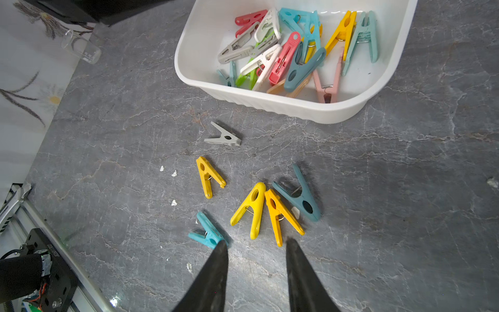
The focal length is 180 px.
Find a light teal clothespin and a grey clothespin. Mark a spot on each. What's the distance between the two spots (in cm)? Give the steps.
Light teal clothespin: pixel (207, 234), depth ≈ 22.1 cm
Grey clothespin: pixel (224, 137), depth ≈ 24.1 cm
Gap across the image ≈ 11.6 cm
Depth gap = 24.1 - 22.1 = 2.0 cm
Distance = √(gap across the image² + depth gap²) = √(11.6² + 2.0²) = 11.8 cm
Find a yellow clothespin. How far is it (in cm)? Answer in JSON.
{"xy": [206, 175], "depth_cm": 24.4}
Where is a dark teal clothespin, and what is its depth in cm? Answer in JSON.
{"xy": [300, 194], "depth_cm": 19.6}
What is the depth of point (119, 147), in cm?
34.5
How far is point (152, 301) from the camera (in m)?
0.243
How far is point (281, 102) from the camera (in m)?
0.160
